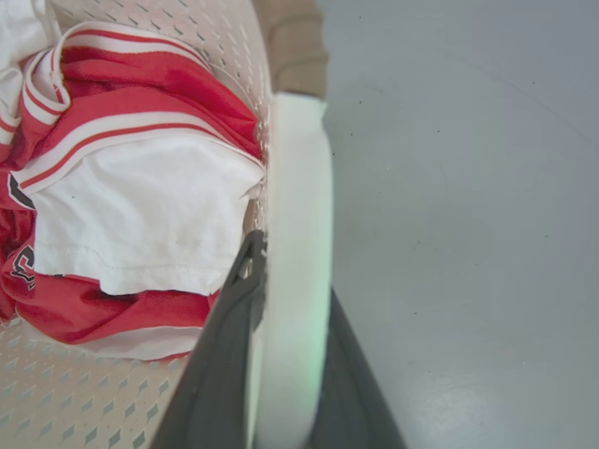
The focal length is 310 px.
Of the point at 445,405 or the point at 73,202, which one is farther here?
the point at 445,405

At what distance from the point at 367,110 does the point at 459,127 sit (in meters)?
0.06

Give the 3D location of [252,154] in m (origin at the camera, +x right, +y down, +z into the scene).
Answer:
(-0.032, -0.047, 0.205)

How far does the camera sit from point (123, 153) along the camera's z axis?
0.570ft

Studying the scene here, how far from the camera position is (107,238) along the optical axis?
18.0cm

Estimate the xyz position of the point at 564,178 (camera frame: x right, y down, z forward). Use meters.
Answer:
(0.181, -0.032, 0.224)

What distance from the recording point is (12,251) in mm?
212

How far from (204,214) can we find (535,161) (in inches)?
8.83

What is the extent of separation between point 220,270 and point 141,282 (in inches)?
1.96

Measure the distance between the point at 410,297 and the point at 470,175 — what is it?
9.5cm

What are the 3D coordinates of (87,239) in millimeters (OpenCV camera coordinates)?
(-130, 9, 178)

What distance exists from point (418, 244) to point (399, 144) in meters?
0.07

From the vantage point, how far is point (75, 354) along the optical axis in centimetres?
19.5

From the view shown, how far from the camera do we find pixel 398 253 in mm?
231

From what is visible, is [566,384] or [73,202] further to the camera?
[566,384]

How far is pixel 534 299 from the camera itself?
23.8cm

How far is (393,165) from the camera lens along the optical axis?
22.0 cm

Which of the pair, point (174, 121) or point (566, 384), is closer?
point (174, 121)

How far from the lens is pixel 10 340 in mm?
196

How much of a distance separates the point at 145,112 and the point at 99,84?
37 mm

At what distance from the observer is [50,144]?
0.559 feet
